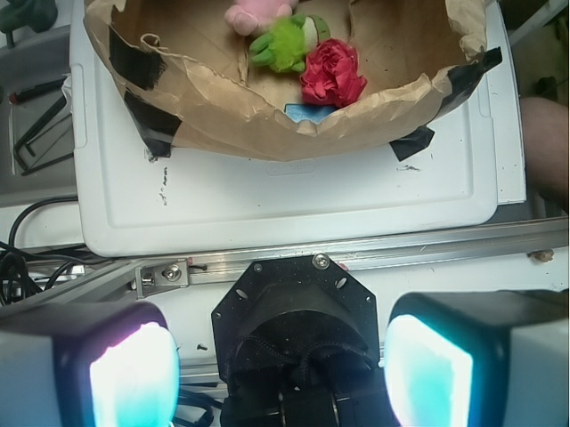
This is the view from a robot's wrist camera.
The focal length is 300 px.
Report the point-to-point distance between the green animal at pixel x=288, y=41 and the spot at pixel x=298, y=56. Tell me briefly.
Estimated: 1.6 cm.
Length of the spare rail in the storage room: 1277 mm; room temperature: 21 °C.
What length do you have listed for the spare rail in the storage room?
The spare rail is listed as 1277 mm long.
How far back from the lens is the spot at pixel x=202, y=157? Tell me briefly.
About 30.6 cm from the camera.
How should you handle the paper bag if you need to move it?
I should grip it gently and keep it upright so the paper doesn't tear and nothing spills out.
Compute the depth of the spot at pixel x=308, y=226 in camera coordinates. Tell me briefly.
Somewhere near 30.2 cm.
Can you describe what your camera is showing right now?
I see an open brown paper bag with black tape on it, holding a few colorful soft-looking items, resting on a white plastic surface beyond my two glowing gripper fingers and a black mount.
